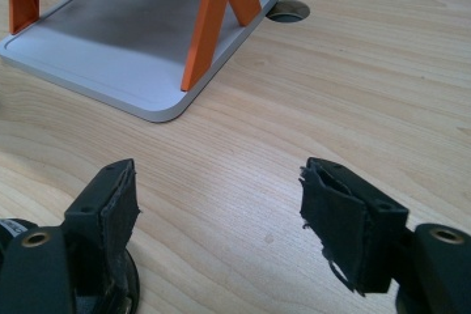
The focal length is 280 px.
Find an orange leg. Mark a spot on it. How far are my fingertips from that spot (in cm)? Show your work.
Where the fingertips would meet: at (218, 178), depth ≈ 11.2 cm
Orange leg: at (17, 16), depth ≈ 31.3 cm
Forward = object depth - fingertip depth = 31.3 - 11.2 = 20.1 cm
Right of the fingertips ≈ -20.6 cm
Down from the fingertips ≈ -16.6 cm
Total distance = √(forward² + right² + down²) = √(20.1² + (-20.6)² + (-16.6)²) = 33.2 cm
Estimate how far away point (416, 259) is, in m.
0.062
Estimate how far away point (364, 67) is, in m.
0.245
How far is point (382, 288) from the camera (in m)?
0.072
